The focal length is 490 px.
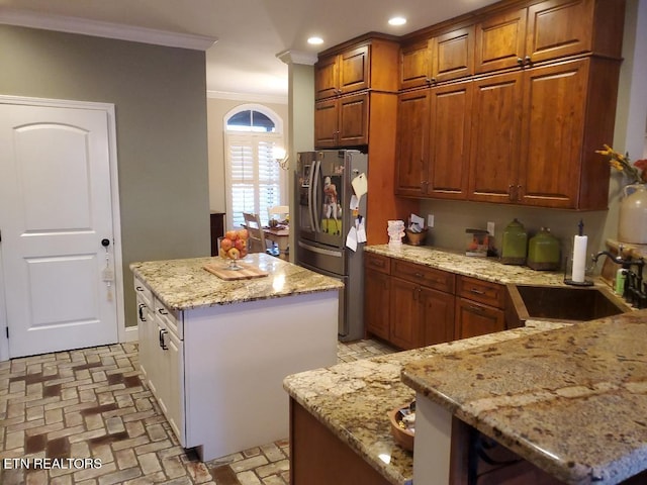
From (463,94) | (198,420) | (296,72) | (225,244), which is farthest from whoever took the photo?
(296,72)

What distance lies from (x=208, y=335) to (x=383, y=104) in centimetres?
264

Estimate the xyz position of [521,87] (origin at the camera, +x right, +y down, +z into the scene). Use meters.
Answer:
(1.28, -1.01, 3.19)

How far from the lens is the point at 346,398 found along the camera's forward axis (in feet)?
4.46

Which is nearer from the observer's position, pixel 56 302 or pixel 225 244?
pixel 225 244

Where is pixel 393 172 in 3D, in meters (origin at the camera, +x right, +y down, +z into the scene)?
(0.62, -0.62, 4.34)

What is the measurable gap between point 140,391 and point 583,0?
12.0 ft

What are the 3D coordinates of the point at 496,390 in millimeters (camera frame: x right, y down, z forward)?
(297, 253, 843)

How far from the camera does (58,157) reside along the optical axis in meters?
3.93

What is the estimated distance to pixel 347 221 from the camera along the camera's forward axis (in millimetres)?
4156

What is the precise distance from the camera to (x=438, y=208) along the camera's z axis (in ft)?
14.3

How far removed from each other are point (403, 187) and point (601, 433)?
366 centimetres

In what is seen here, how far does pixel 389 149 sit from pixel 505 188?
4.03 feet

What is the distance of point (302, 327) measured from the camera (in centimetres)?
269

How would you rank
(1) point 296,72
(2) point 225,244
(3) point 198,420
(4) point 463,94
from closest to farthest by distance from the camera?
(3) point 198,420 < (2) point 225,244 < (4) point 463,94 < (1) point 296,72

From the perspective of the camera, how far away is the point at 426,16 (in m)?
3.62

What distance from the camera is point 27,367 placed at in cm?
376

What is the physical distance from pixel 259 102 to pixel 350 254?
14.8ft

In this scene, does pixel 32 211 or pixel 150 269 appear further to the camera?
pixel 32 211

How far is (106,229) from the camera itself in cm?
416

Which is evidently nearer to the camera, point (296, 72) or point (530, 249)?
point (530, 249)

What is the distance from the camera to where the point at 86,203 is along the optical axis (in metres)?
4.06

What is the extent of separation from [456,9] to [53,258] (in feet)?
11.9
